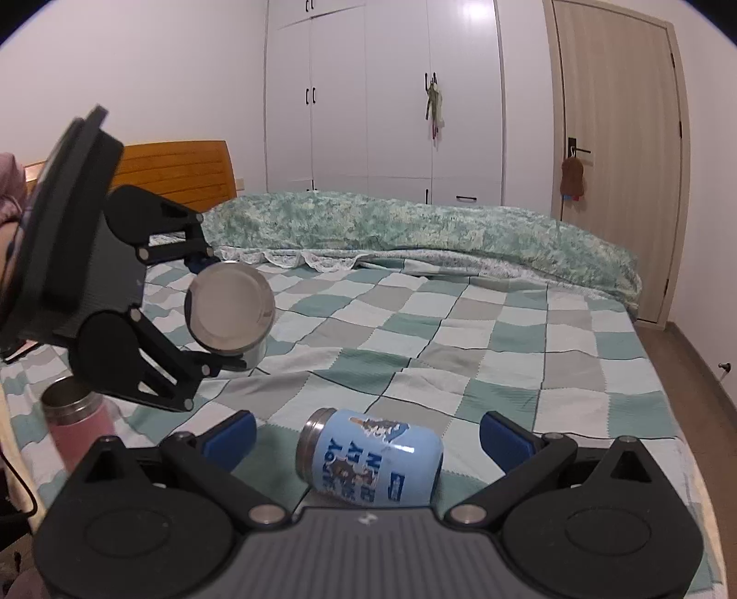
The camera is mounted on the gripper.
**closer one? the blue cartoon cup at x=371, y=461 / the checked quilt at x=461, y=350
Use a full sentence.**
Of the blue cartoon cup at x=371, y=461 and the checked quilt at x=461, y=350, the lower depth value goes to the blue cartoon cup.

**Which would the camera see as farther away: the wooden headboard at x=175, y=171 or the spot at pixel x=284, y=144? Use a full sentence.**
Of the pair the wooden headboard at x=175, y=171 and the spot at pixel x=284, y=144, the one farther out is the spot at pixel x=284, y=144.

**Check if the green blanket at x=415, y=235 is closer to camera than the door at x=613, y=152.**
Yes.

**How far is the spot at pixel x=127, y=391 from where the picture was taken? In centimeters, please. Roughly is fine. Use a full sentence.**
Looking through the camera, the spot at pixel x=127, y=391 is about 14 cm away.

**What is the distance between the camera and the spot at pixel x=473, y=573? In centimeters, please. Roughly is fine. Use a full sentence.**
The distance from the camera to the spot at pixel x=473, y=573 is 4 cm.

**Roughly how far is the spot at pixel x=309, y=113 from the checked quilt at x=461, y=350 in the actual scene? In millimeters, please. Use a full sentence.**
distance from the spot at pixel x=309, y=113 to the checked quilt at x=461, y=350 is roughly 2187 mm

